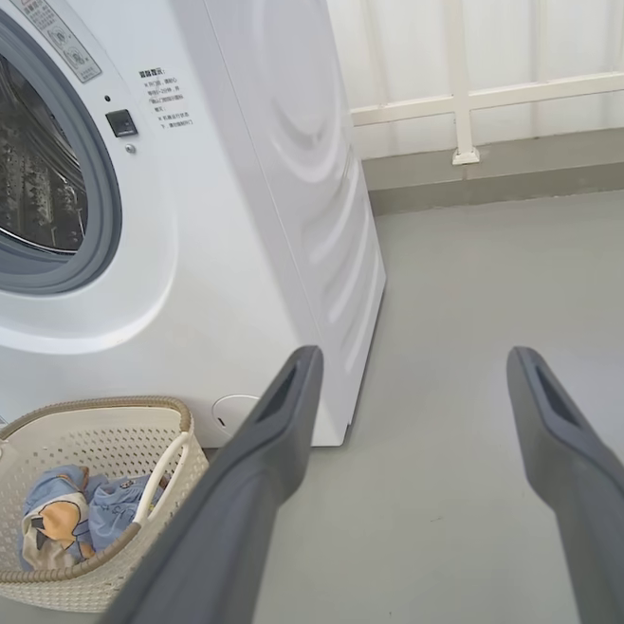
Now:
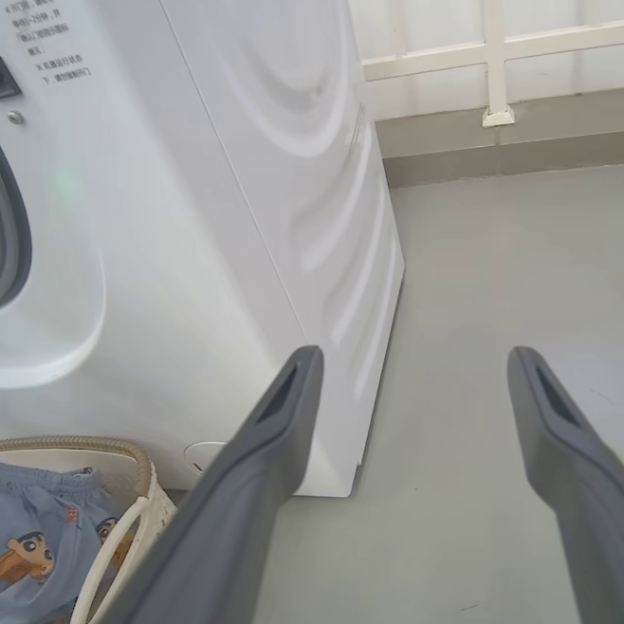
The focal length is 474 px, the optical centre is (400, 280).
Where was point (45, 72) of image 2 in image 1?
[163, 121]
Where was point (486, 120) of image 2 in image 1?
[455, 159]
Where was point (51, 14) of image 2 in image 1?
[173, 89]
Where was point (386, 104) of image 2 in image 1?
[371, 146]
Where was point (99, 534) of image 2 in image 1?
[151, 459]
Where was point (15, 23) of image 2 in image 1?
[149, 92]
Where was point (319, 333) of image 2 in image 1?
[320, 312]
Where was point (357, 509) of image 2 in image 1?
[349, 459]
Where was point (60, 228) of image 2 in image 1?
[145, 224]
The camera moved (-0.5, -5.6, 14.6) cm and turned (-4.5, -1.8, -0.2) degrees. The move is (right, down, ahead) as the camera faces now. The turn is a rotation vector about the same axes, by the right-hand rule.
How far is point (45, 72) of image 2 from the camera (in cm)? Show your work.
Same point in image 1: (163, 121)
Lens distortion: too large to triangulate
Estimated depth ≈ 22.5 cm
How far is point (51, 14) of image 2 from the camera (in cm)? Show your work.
Same point in image 1: (173, 89)
Lens distortion: too large to triangulate
Estimated depth ≈ 20.7 cm
